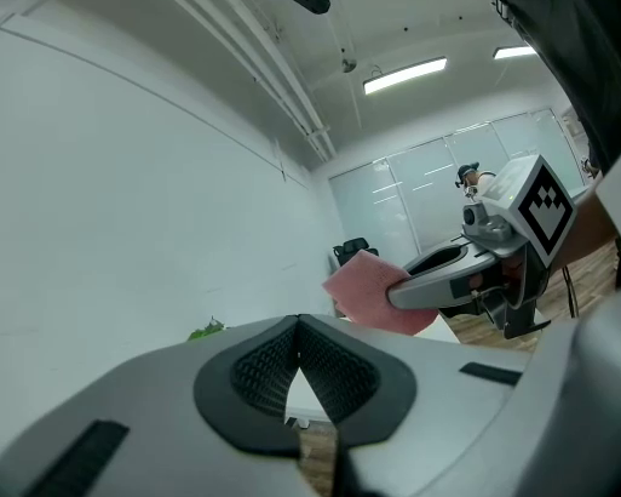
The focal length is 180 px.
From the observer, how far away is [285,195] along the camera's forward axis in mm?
1955

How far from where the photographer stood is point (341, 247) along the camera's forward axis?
9.358 feet

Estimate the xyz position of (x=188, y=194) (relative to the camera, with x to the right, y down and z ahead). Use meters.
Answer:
(-0.645, -0.278, 0.813)

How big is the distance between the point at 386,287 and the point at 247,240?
45.59 inches

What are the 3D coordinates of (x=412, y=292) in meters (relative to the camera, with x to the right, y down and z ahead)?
(0.091, 0.040, 0.154)

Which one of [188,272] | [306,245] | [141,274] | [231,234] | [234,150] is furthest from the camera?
[306,245]

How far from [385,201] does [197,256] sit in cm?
292.4

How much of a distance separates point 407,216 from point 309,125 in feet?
6.882

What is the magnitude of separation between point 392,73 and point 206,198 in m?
2.469

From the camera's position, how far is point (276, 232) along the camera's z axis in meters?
1.602

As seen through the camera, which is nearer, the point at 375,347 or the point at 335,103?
the point at 375,347

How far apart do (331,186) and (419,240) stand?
177.8 cm

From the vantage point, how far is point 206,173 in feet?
3.137

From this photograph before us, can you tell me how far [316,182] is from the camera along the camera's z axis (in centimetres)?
317.8

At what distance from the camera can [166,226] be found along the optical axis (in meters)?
0.672

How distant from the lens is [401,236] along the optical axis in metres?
2.931

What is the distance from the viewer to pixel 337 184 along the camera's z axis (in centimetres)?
311.6

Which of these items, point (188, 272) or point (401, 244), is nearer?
point (188, 272)

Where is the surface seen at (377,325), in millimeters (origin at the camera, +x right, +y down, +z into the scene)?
(68, 79, 179)

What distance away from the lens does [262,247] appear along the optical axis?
4.425 feet

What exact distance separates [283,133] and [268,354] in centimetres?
291.0

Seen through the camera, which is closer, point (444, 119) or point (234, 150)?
point (234, 150)

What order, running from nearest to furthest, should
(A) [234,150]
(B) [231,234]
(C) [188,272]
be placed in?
(C) [188,272], (B) [231,234], (A) [234,150]
